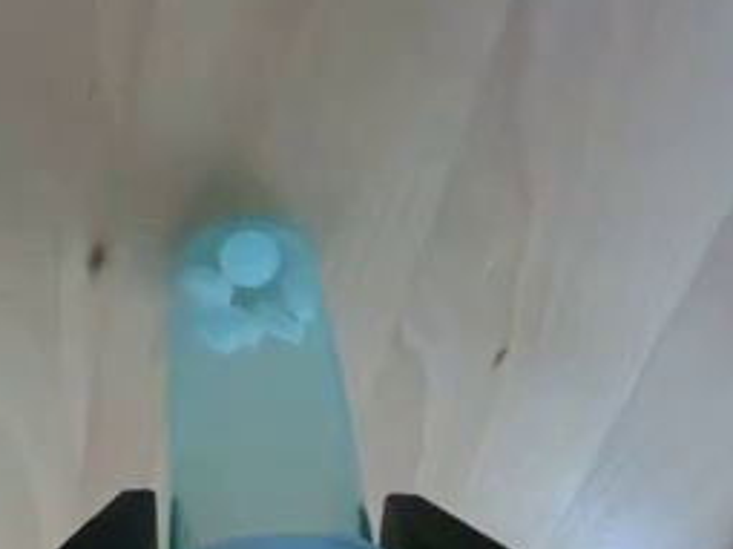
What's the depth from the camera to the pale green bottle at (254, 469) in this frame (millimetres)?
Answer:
about 100 mm
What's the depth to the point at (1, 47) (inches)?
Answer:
about 4.5 in
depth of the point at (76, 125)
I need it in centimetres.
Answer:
about 12.3 cm
